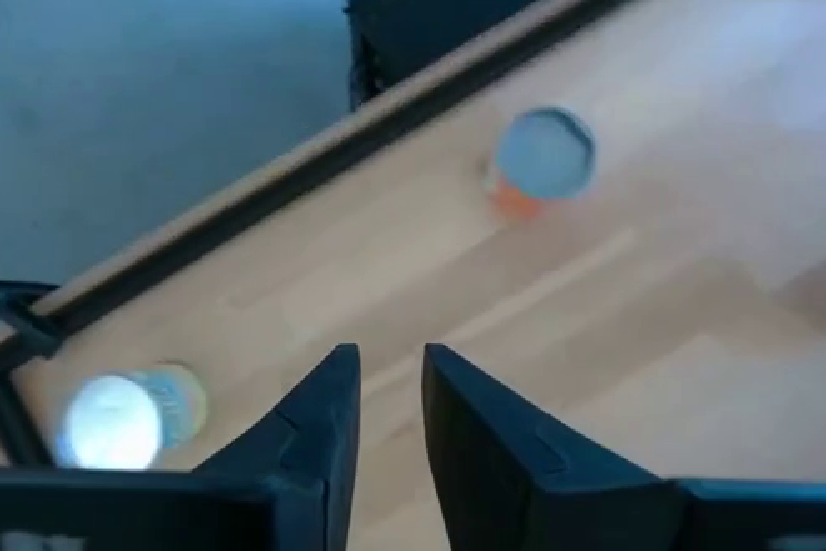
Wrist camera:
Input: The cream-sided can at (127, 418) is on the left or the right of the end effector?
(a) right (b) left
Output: (b) left
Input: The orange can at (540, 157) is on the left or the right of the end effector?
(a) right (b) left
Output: (a) right
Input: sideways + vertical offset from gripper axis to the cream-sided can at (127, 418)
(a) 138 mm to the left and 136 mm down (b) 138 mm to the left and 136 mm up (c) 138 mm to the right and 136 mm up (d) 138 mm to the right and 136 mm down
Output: (a) 138 mm to the left and 136 mm down
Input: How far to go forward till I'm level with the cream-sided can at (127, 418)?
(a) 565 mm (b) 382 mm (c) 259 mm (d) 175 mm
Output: (d) 175 mm
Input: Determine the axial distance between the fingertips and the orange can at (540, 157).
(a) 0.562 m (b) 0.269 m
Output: (b) 0.269 m
